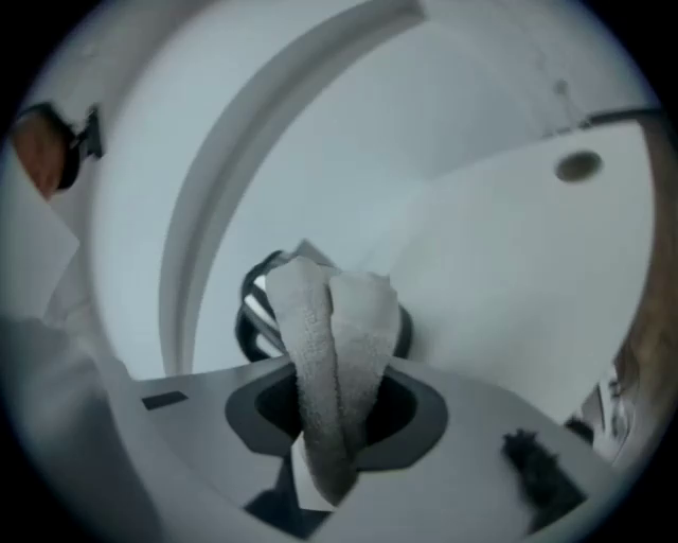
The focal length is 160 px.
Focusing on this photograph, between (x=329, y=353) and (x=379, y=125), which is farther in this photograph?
(x=379, y=125)

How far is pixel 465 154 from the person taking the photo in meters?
0.460

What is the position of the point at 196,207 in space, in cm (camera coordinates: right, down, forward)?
(-56.6, -24.8, 48.6)

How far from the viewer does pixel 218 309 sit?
0.665m

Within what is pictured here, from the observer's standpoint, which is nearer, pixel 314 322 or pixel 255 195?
pixel 314 322

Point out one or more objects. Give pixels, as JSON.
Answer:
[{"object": "folded white terry cloth", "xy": [334, 349]}]

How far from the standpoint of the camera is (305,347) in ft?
0.228

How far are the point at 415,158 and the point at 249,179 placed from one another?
622mm

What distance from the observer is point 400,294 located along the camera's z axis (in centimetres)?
27.9

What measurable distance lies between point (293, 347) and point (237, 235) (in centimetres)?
65.0

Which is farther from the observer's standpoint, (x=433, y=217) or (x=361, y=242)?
(x=361, y=242)

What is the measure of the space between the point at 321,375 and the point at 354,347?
22 mm

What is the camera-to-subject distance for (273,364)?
0.248ft

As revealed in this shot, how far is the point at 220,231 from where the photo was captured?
0.565 m

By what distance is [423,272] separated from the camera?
0.253m

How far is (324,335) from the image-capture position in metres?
0.069

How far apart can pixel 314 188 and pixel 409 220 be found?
1.107ft

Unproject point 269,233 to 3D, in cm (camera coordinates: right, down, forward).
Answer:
(-26.3, -13.6, 56.8)
